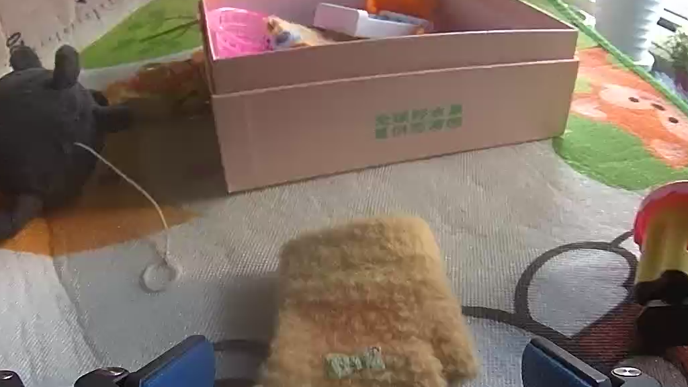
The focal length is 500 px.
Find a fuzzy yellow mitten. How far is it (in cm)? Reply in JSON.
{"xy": [365, 308], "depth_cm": 15.3}
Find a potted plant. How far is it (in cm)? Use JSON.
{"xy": [630, 5], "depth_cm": 154.4}
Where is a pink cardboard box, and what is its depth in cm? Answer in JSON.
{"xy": [392, 113], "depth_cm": 23.8}
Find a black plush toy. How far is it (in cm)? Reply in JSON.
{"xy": [35, 133], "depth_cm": 18.8}
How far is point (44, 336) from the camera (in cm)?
16.5
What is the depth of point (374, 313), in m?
0.152
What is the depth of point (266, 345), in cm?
17.2
